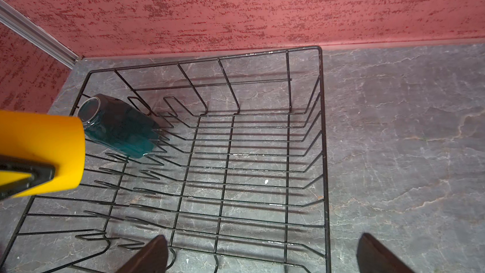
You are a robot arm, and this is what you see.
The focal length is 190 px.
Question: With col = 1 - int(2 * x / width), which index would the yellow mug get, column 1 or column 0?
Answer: column 1

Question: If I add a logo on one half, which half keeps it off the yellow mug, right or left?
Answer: right

